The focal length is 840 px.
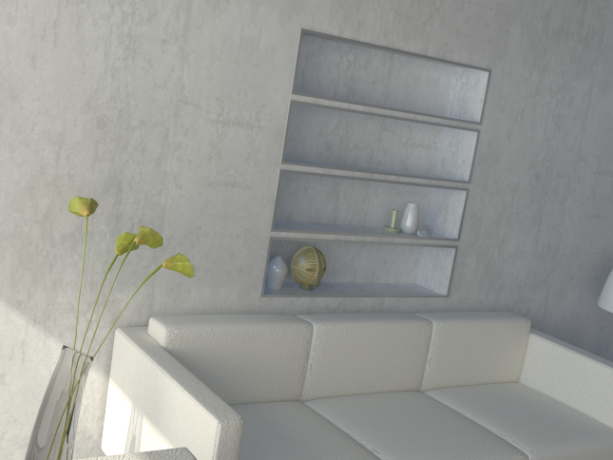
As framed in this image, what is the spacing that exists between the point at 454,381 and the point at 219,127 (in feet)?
4.71

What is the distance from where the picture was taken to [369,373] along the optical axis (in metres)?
3.19

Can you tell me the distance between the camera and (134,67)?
272 centimetres

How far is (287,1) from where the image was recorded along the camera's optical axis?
2.94m

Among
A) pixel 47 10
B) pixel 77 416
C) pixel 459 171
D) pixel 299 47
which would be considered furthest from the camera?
pixel 459 171

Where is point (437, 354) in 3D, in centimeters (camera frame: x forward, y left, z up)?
(336, -53, -50)

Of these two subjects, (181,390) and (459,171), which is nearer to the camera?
(181,390)

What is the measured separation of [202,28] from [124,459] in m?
1.48

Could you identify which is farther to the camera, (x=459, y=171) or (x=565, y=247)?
(x=565, y=247)

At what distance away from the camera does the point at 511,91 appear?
11.7 ft

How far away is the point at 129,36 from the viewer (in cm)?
269

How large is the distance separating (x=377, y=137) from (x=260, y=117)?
0.71 m

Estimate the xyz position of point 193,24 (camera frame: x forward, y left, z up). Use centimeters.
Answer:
(279, 37, 67)

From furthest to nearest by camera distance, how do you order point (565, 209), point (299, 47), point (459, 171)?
point (565, 209) → point (459, 171) → point (299, 47)

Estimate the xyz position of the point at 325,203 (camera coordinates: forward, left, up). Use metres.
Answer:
(3.47, -0.08, 0.11)

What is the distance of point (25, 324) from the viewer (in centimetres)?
272

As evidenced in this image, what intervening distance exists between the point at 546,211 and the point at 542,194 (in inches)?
3.7

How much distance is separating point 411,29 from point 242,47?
2.37ft

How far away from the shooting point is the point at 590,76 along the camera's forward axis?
3.81 metres

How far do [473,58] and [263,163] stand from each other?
3.40 ft

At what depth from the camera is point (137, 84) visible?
8.97ft

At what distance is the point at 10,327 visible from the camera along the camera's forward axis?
2.70 meters

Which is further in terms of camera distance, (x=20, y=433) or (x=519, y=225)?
(x=519, y=225)
